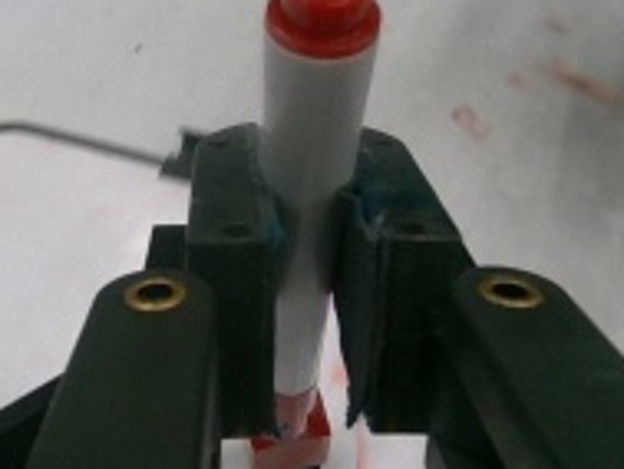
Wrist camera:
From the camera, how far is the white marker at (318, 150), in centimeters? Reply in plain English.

The camera depth at the white marker at (318, 150) is 8.9 cm.

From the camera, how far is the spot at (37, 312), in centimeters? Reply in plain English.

The camera depth at the spot at (37, 312) is 17.9 cm.

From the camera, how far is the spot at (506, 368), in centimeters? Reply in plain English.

The camera depth at the spot at (506, 368) is 6.7 cm.

